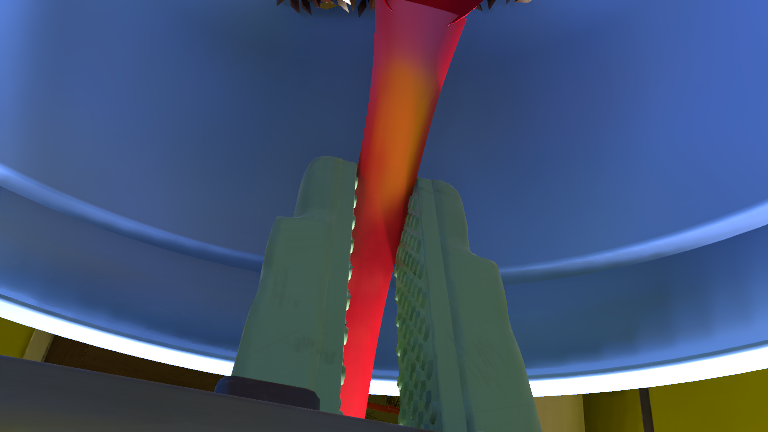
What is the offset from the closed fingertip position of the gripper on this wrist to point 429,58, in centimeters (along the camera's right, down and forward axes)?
(1.2, -3.2, -0.7)

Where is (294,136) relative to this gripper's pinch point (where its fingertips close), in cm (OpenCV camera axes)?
(-2.7, -2.3, 5.9)

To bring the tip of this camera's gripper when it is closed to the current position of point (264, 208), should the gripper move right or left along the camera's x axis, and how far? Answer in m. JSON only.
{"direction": "left", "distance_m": 0.035}

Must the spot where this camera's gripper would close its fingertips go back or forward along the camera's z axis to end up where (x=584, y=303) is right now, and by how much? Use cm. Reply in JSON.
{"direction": "forward", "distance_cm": 2.8}

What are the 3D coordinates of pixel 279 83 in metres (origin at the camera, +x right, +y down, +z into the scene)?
(-0.034, -0.043, 0.216)

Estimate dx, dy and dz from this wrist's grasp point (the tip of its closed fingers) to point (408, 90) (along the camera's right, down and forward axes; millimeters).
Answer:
(7, -25, -9)

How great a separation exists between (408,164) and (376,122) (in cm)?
1.1

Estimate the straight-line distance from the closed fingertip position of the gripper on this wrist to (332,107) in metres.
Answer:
0.073

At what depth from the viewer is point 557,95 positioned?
0.200m

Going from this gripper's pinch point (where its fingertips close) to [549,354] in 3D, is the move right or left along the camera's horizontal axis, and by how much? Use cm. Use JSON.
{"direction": "right", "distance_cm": 4.6}

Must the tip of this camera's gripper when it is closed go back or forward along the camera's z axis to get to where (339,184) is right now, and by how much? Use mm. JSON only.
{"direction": "back", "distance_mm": 18}

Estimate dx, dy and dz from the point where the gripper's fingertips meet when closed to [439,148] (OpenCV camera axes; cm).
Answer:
(1.9, -1.9, 5.6)

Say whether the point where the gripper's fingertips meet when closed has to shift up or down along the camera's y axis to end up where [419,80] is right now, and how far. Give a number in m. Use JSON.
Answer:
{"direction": "up", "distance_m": 0.027}

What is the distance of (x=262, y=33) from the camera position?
219 millimetres

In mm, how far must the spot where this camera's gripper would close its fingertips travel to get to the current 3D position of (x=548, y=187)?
64

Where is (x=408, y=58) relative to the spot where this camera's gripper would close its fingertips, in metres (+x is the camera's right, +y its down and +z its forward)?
(0.007, -0.032, -0.008)

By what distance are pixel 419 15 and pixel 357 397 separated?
3.41 inches

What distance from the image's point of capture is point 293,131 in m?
0.213

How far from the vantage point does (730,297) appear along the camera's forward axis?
0.525 ft
